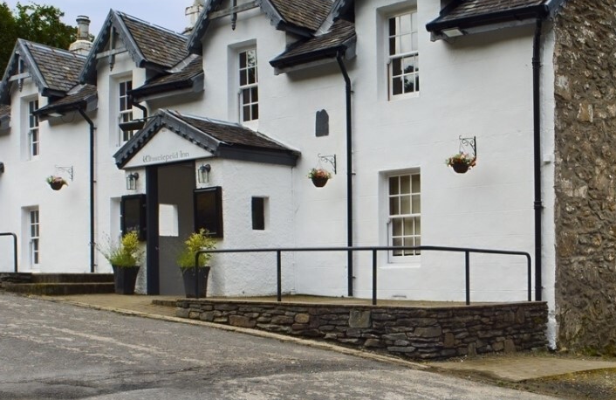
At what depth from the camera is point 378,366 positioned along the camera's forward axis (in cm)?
1224

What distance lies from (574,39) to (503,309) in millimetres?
4769

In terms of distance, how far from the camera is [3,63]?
1872 inches

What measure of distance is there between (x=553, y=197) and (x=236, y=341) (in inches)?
212

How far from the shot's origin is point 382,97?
17.8 metres

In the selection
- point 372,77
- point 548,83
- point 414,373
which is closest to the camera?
point 414,373

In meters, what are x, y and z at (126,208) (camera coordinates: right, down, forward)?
(-4.22, 0.16, 23.54)

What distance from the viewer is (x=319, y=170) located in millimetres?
18492

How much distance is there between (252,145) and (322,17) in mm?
3451

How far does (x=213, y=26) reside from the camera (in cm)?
2150

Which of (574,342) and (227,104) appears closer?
(574,342)

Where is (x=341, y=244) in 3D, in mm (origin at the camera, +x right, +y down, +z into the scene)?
(657, 848, 18515)

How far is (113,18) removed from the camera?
24059mm

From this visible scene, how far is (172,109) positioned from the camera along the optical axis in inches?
878

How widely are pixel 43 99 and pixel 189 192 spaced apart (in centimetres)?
666

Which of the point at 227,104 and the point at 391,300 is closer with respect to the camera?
the point at 391,300

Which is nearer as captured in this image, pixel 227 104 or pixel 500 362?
pixel 500 362

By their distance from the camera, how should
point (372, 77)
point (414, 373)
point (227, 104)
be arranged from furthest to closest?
1. point (227, 104)
2. point (372, 77)
3. point (414, 373)

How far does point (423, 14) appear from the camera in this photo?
55.5 ft

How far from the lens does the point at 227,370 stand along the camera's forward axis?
1127 centimetres

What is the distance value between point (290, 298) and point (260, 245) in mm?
1736

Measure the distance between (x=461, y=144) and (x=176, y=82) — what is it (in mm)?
8138

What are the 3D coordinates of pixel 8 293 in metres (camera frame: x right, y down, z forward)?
(-6.10, 1.89, 21.08)
